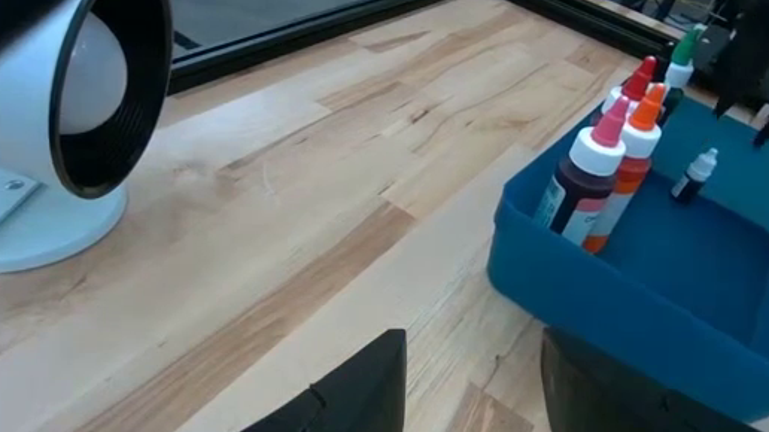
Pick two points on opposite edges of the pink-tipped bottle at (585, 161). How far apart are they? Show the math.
Actual size ≈ 2.8 cm
Edges: (569, 153), (614, 177)
Size in pixels = sqrt((614 - 569)^2 + (177 - 153)^2) = 51 px
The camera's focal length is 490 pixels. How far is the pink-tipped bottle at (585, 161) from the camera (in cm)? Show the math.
Depth = focal length * actual size / size in pixels = 490 * 2.8 / 51 = 26.9 cm
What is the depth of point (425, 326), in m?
0.277
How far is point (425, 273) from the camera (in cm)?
30.5
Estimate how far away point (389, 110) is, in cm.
42.4
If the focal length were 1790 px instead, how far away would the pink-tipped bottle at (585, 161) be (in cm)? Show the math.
Depth = focal length * actual size / size in pixels = 1790 * 2.8 / 51 = 98.3 cm
